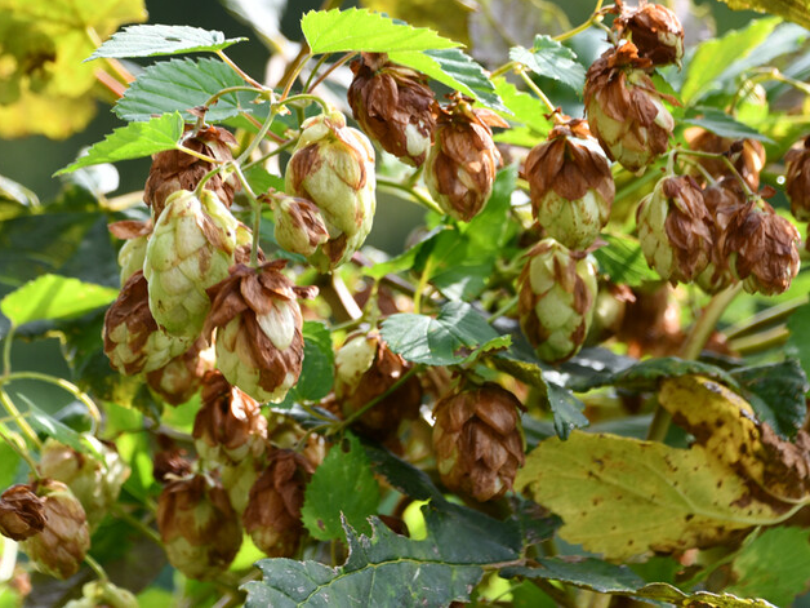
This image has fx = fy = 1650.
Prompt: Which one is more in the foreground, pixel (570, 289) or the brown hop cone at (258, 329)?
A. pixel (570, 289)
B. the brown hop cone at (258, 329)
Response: B.

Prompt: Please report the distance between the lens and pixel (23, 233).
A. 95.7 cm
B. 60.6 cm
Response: B.

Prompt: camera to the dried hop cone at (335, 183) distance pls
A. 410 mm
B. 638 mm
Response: A.

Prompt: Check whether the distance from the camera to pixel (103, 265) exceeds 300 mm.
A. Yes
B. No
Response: A.

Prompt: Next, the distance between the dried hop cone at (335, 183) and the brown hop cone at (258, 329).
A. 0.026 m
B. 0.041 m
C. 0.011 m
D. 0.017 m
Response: B.

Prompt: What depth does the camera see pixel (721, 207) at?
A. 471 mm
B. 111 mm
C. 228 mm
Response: A.

